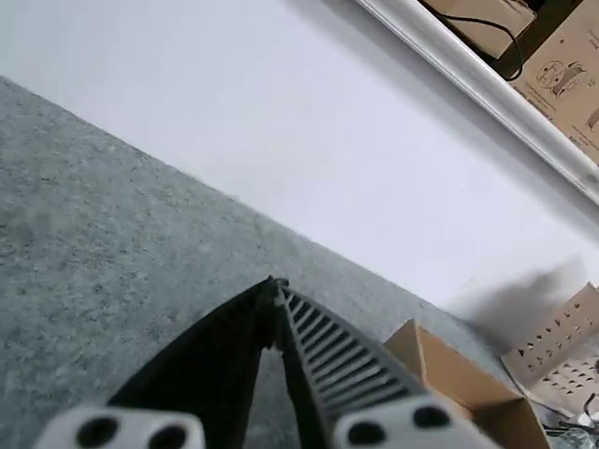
Please tell me the depth of point (271, 18) as seen from the camera. Answer in a sentence.
The camera is separated from point (271, 18) by 39.1cm.
How far into the scene is point (534, 150), counting from the camera? Answer in a sentence.
The camera sees point (534, 150) at a depth of 48.7cm.
Would you say point (554, 68) is behind point (177, 81), depth-wise, from the camera's view? Yes or no?
yes
Estimate the distance between the camera and point (491, 417). Answer in a sentence.
The camera is separated from point (491, 417) by 43.1cm.
Judging from the image, how far is point (491, 417) from point (177, 81)? Tell me briefly.
Straight-line distance, point (491, 417) to point (177, 81): 45.8cm.
I want to know how far point (310, 107) is from the camera. Answer in a sentence.
The camera depth at point (310, 107) is 43.8cm.
Based on this photo, what's the distance between point (421, 103) and point (310, 107)? Answer in a sentence.
The segment joining point (421, 103) and point (310, 107) has a length of 12.1cm.
I need the actual distance from point (554, 68) to point (534, 150), not the on-screen one. Answer in a sentence.
A string stretched from point (554, 68) to point (534, 150) would measure 9.2cm.
